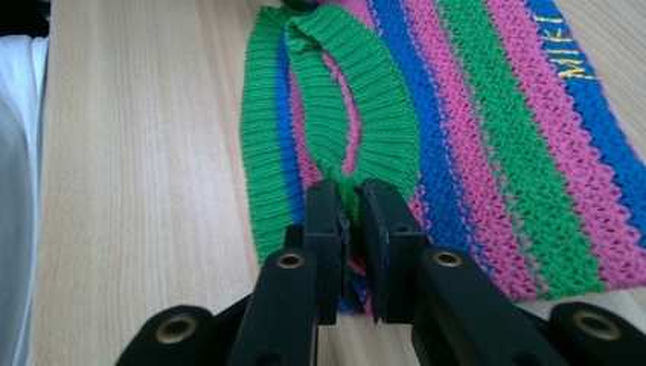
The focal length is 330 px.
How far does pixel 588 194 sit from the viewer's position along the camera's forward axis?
0.091 metres

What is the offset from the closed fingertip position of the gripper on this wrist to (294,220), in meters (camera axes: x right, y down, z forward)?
(-0.018, 0.007, 0.003)

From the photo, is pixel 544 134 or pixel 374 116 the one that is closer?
pixel 544 134

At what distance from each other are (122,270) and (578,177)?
160mm

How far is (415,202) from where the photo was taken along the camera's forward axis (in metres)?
0.108

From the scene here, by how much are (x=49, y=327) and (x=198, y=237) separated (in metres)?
0.062

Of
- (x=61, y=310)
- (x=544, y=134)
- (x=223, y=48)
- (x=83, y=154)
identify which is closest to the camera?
(x=544, y=134)

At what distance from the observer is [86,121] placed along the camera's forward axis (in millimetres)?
161

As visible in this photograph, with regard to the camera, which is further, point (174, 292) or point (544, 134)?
point (174, 292)

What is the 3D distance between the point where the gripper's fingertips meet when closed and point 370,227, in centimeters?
2.7

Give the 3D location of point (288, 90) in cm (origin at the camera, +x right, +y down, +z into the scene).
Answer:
(-1.6, -4.3, 15.5)

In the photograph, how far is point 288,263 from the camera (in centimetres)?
7.0

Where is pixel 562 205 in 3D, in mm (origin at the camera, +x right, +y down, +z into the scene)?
(67, 6, 92)

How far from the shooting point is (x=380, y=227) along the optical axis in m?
0.078

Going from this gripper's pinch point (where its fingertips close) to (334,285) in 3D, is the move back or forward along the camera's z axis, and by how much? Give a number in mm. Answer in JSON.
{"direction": "back", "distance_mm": 37}

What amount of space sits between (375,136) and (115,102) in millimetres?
132

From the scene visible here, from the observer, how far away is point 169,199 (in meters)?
0.142

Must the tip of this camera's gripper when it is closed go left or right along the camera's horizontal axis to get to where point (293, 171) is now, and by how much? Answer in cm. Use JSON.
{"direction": "left", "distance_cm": 2.0}

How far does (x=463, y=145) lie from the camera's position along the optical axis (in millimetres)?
112

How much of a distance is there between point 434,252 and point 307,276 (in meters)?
0.028

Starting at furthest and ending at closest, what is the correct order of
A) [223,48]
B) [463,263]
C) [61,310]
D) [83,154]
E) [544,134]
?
1. [223,48]
2. [83,154]
3. [61,310]
4. [544,134]
5. [463,263]

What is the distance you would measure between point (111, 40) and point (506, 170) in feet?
0.674

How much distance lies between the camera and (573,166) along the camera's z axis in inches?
3.71

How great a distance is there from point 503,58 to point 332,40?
0.073 metres

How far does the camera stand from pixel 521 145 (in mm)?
103

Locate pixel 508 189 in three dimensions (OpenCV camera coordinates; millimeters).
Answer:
(55, 2, 98)

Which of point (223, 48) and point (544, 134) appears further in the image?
point (223, 48)
